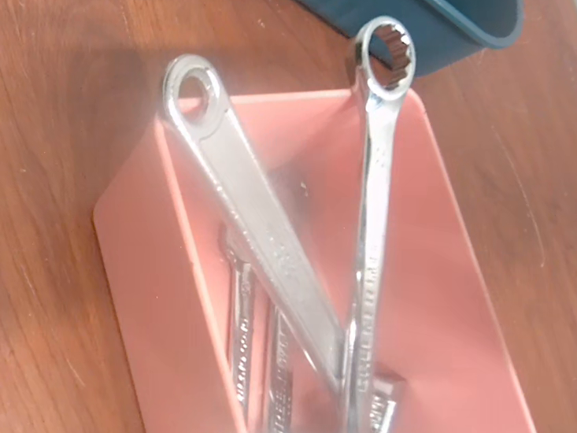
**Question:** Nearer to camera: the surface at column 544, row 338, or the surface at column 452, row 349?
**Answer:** the surface at column 452, row 349

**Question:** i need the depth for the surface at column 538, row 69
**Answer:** approx. 623 mm

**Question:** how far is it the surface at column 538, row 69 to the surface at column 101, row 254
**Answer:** approx. 526 mm

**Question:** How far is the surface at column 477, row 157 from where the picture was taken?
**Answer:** approx. 503 mm

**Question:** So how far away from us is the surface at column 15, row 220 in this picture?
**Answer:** approx. 217 mm

